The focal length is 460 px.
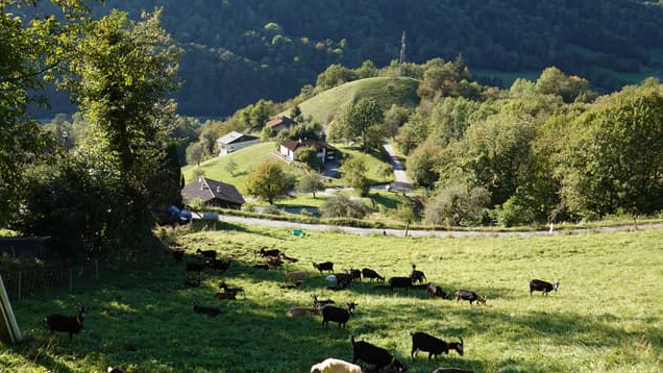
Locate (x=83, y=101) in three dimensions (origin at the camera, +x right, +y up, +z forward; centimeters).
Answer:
(-1356, 465, 2501)

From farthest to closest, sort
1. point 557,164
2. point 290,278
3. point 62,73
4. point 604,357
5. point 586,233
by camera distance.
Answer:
point 557,164, point 586,233, point 290,278, point 62,73, point 604,357

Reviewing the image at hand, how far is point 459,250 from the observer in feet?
116

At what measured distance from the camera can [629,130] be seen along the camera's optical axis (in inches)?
2047

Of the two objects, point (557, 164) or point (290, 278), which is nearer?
point (290, 278)

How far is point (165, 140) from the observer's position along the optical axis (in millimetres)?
29510

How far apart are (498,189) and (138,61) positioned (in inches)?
2081

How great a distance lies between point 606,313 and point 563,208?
44.1 m

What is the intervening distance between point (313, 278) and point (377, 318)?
930cm

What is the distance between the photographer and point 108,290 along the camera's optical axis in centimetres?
2015

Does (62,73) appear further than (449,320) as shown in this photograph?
Yes

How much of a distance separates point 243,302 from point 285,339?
5454 millimetres

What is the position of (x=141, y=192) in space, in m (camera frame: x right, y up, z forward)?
(-11.38, -0.35, 27.38)

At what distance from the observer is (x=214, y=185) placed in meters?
73.9

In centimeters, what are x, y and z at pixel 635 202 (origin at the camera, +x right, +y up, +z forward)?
(3341, -179, 5197)

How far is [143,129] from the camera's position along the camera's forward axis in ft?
92.1

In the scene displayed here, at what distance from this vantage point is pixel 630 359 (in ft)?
38.3

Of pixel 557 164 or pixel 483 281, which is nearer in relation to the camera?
pixel 483 281

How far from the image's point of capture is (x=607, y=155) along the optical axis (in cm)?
5264

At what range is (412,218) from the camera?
70531 mm

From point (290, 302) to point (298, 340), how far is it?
5473 millimetres

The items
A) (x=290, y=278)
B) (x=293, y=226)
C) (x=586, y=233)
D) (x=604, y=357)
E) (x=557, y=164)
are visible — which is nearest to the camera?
(x=604, y=357)

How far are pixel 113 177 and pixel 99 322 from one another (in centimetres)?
1160
